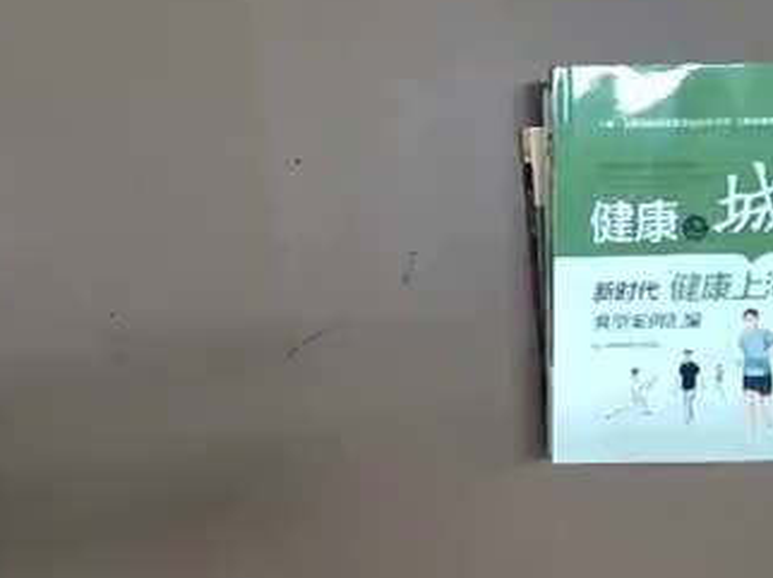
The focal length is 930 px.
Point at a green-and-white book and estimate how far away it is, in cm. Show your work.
Location: (697, 265)
Opposite edges: (687, 62), (691, 460)
Apparent span = √((691 − 687)² + (460 − 62)²) = 398 px
Actual span ≈ 24.1 cm
Distance = focal length × actual span / apparent span = 930 × 24.1 / 398 = 56.3 cm
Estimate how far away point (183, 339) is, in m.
0.603
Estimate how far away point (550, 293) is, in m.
0.566
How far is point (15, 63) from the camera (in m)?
0.585
